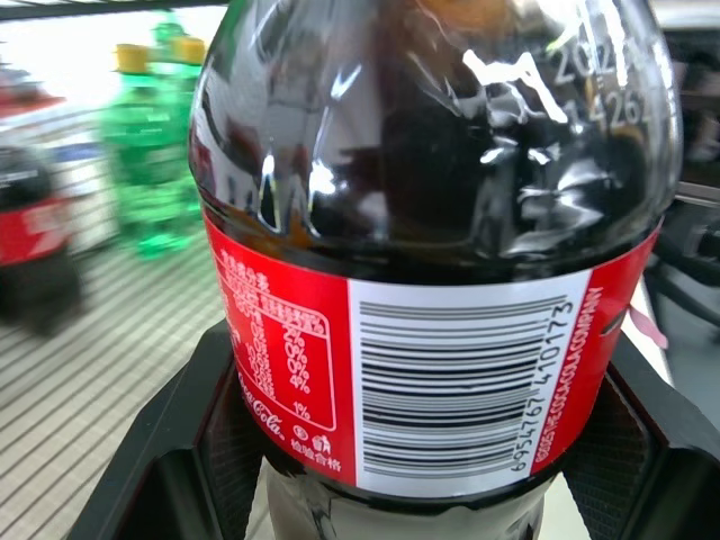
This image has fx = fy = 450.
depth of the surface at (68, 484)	22.9 cm.
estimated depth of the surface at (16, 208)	24.5 cm.
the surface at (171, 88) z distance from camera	33.4 cm.
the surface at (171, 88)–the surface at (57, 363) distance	21.3 cm.
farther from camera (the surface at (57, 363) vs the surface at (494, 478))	The surface at (57, 363).
